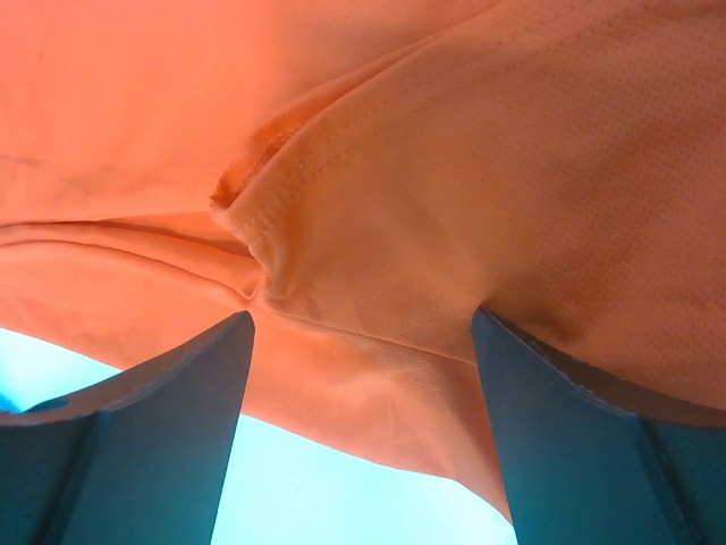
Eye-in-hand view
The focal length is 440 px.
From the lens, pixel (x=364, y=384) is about 188 mm away.
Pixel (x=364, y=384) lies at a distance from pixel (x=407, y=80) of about 119 mm.
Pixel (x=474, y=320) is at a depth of 147 mm.
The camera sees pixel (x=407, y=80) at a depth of 130 mm.
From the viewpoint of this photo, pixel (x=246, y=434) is 273 mm away.
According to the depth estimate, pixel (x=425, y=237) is 150 mm from the camera.
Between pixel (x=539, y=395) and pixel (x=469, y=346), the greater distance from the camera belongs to pixel (x=469, y=346).
